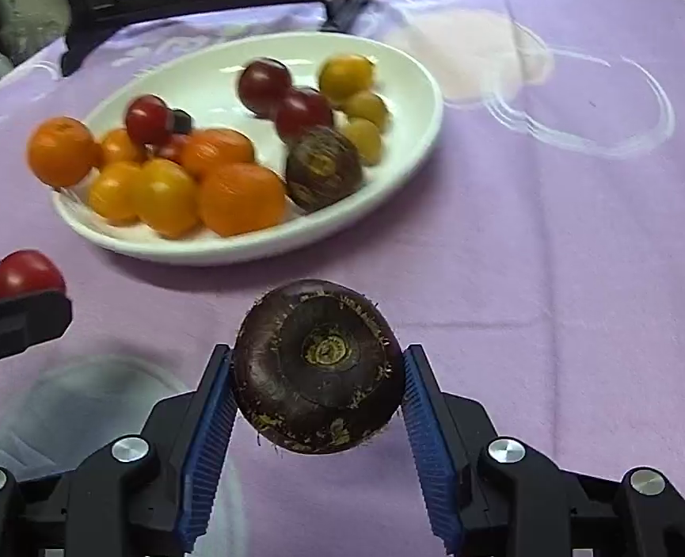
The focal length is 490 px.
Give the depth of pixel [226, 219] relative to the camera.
about 23.0 cm

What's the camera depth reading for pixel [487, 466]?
about 7.7 cm

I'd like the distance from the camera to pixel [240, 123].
about 33.2 cm

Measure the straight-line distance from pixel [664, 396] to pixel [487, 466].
about 14.4 cm

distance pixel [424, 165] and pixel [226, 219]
about 12.7 cm

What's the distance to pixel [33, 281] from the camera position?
about 14.5 cm

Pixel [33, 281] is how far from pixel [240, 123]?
about 22.1 cm

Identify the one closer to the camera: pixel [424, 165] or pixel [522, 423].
pixel [522, 423]

